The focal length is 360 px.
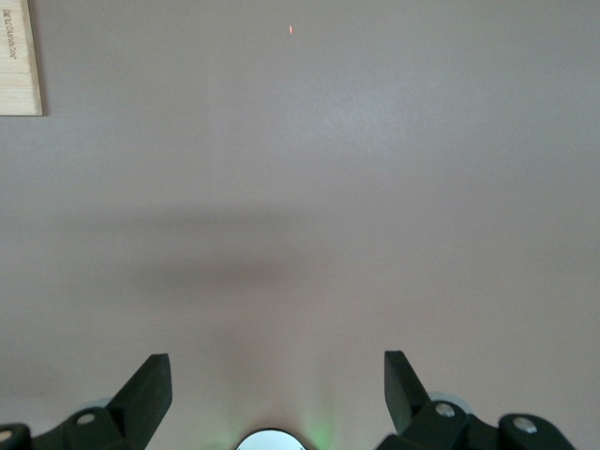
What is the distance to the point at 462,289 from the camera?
664 mm

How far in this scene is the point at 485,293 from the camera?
66.6 cm

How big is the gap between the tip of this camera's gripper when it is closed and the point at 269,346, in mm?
551

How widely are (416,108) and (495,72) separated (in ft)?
0.46

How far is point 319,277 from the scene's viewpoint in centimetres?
65.9

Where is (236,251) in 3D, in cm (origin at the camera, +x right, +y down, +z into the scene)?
(-11.7, 4.5, 64.8)

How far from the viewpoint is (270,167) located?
0.62 metres

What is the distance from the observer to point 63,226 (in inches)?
25.07

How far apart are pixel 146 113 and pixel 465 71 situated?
0.53 m

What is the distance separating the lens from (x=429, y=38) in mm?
578

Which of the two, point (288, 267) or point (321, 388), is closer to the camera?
point (288, 267)

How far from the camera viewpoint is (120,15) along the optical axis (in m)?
0.57

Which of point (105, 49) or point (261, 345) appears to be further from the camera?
point (261, 345)

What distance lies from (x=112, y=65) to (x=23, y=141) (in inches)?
7.95

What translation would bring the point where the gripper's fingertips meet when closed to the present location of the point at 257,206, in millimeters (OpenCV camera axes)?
(-67, -94, 468)

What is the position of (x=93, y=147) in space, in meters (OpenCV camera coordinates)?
(-0.354, -0.134, 0.610)

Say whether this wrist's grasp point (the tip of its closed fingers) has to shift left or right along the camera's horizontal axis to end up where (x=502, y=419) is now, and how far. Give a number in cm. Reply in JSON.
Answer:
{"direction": "right", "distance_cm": 6.6}

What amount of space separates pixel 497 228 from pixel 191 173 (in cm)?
54.4

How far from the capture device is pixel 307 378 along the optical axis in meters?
0.70

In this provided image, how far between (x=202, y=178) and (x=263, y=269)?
193 mm

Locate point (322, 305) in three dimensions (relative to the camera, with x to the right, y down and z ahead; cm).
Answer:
(3.6, 14.5, 67.0)

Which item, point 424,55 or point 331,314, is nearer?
point 424,55

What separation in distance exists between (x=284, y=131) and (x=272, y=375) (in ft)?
1.50

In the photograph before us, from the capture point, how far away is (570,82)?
0.59 m

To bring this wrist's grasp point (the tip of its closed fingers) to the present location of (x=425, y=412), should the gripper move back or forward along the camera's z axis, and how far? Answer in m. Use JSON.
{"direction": "back", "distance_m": 0.057}
